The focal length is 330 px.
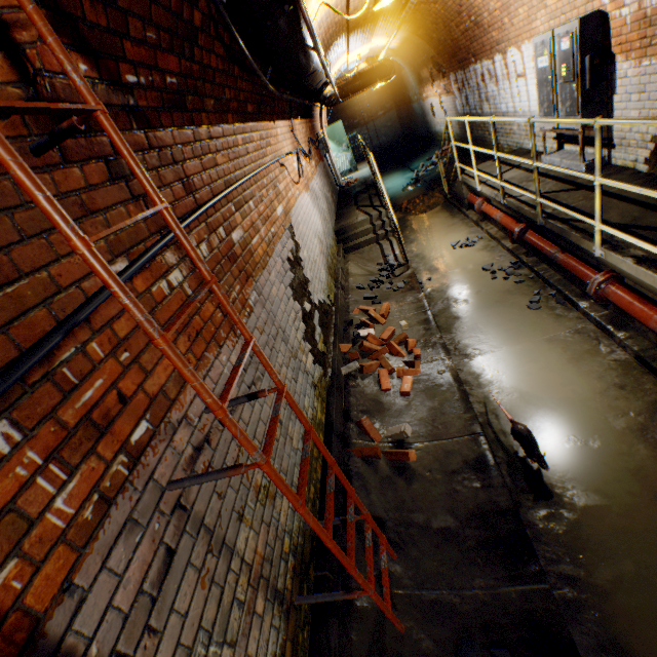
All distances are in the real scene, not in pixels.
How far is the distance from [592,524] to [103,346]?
3.38 metres

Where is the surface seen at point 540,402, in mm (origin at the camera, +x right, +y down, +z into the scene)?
(2193, 770, 3398)

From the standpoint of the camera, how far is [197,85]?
2.29m

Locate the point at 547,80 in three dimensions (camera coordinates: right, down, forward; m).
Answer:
(3.44, -3.89, 5.16)

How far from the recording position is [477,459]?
3.05 metres

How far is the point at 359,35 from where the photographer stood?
912 cm

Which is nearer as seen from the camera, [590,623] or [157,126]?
[157,126]

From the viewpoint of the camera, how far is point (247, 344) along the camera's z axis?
56.7 inches

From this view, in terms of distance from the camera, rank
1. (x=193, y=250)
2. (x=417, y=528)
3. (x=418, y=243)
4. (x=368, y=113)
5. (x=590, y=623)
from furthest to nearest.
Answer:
(x=368, y=113)
(x=418, y=243)
(x=417, y=528)
(x=590, y=623)
(x=193, y=250)

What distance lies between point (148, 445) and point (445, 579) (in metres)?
2.32

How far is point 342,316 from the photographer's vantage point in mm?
5402

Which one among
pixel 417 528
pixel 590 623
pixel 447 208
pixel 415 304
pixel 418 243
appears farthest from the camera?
pixel 447 208

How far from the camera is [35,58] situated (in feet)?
3.59

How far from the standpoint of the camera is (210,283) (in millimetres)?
1287

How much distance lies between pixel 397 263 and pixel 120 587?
22.1ft

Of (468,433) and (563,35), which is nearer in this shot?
(468,433)

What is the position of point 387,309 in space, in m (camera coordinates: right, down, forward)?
(1.00, -0.32, 5.55)

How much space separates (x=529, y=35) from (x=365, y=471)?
7.57m

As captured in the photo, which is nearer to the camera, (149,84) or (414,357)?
(149,84)

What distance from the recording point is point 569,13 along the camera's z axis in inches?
182

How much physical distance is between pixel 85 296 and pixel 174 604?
4.00ft

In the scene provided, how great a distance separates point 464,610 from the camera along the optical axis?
7.29ft

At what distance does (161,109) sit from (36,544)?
2.08 meters
